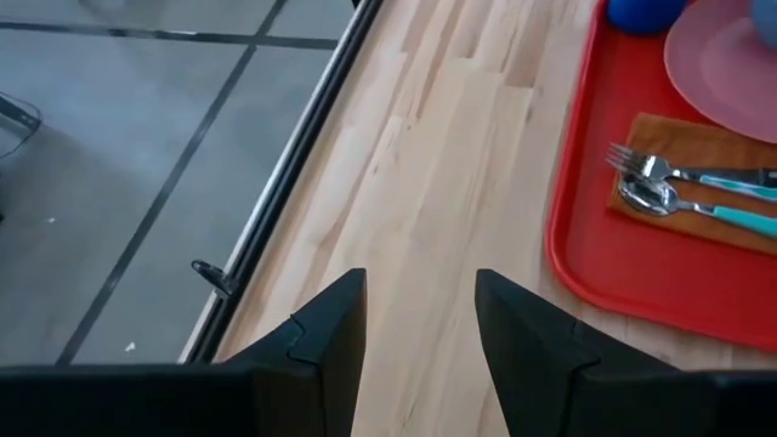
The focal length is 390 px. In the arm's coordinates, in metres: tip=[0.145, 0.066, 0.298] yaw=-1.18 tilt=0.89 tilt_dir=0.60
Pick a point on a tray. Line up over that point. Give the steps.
Tray: pixel (607, 262)
Spot straight below the gripper: (488, 397)
Offset right in the image ≈ 0.130 m
Offset up in the image ≈ 0.117 m
Image right, in the arm's axes = (cos(yaw), sin(yaw)) = (cos(-1.18), sin(-1.18)) = (0.381, -0.925)
Image up, in the arm's axes = (-sin(yaw), cos(yaw)) = (0.925, 0.381)
Move = offset right · image right + offset up · image up = 0.130 · (0.381, -0.925) + 0.117 · (0.925, 0.381) = (0.158, -0.076) m
New position = tip + move = (0.145, 0.066) + (0.158, -0.076) = (0.303, -0.010) m
Distance to move = √(0.158² + (-0.076)²) = 0.175 m
Lined up already (within 0.02 m)? 0.175 ≥ 0.02, so no
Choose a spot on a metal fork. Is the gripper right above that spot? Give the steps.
Metal fork: pixel (642, 164)
Spot straight below the gripper: (488, 397)
Offset right in the image ≈ 0.185 m
Offset up in the image ≈ 0.214 m
Image right, in the arm's axes = (cos(yaw), sin(yaw)) = (cos(-1.18), sin(-1.18)) = (0.381, -0.925)
Image up, in the arm's axes = (-sin(yaw), cos(yaw)) = (0.925, 0.381)
Move = offset right · image right + offset up · image up = 0.185 · (0.381, -0.925) + 0.214 · (0.925, 0.381) = (0.268, -0.090) m
New position = tip + move = (0.145, 0.066) + (0.268, -0.090) = (0.413, -0.024) m
Distance to move = √(0.268² + (-0.090)²) = 0.283 m
Lined up (within 0.02 m)? 0.283 ≥ 0.02, so no
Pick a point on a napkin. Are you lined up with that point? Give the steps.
Napkin: pixel (697, 182)
Spot straight below the gripper: (488, 397)
Offset right in the image ≈ 0.228 m
Offset up in the image ≈ 0.186 m
Image right, in the arm's axes = (cos(yaw), sin(yaw)) = (cos(-1.18), sin(-1.18)) = (0.381, -0.925)
Image up, in the arm's axes = (-sin(yaw), cos(yaw)) = (0.925, 0.381)
Move = offset right · image right + offset up · image up = 0.228 · (0.381, -0.925) + 0.186 · (0.925, 0.381) = (0.259, -0.140) m
New position = tip + move = (0.145, 0.066) + (0.259, -0.140) = (0.404, -0.074) m
Distance to move = √(0.259² + (-0.140)²) = 0.294 m
Lined up (within 0.02 m)? 0.294 ≥ 0.02, so no
